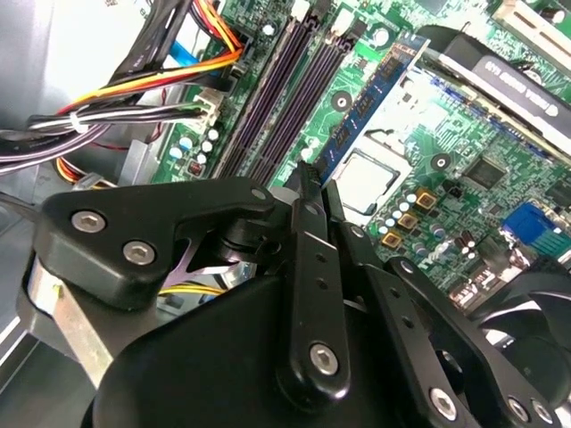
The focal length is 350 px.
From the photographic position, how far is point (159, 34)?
5.69 inches

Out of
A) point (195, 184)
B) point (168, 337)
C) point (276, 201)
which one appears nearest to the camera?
point (168, 337)

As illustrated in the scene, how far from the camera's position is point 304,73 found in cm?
19.4

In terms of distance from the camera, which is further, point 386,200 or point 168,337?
point 386,200

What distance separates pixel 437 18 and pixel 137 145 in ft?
0.624

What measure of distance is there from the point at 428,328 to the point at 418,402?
4.8 cm

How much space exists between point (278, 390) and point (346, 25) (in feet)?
0.539

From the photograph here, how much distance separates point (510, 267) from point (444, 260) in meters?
0.047

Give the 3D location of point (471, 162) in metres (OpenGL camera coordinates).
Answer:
(0.118, 0.031, -0.222)

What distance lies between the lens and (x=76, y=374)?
237 millimetres

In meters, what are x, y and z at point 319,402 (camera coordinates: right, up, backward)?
(0.006, -0.033, -0.060)

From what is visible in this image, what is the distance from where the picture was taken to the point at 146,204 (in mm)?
87

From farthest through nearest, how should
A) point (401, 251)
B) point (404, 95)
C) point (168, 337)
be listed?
point (401, 251), point (404, 95), point (168, 337)

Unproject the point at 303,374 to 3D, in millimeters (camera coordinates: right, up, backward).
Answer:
(3, -28, -60)

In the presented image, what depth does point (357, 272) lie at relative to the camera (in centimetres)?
10.7

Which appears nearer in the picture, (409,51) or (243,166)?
(409,51)

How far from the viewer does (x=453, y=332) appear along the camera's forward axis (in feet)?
0.332

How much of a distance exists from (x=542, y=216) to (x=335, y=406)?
22.5 cm

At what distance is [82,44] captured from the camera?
211mm

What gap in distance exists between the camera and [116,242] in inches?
2.86

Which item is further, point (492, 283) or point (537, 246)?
point (492, 283)

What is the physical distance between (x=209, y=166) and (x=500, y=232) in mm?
204

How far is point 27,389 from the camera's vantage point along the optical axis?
21.5cm
